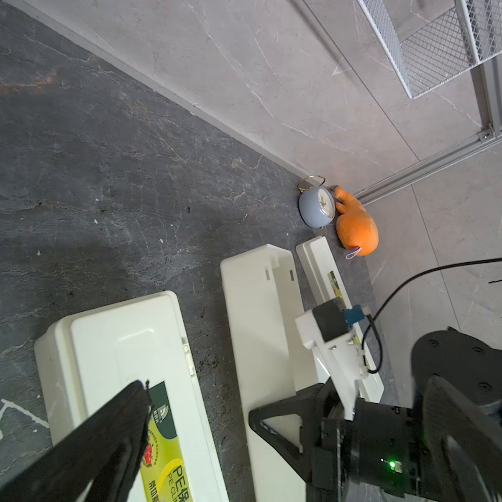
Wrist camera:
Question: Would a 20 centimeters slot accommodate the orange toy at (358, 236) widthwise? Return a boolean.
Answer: true

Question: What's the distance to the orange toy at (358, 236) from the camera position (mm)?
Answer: Roughly 699 millimeters.

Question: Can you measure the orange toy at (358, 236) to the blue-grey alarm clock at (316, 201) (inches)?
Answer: Estimated: 6.3 inches.

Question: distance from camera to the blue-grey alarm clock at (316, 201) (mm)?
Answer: It's about 612 millimeters away.

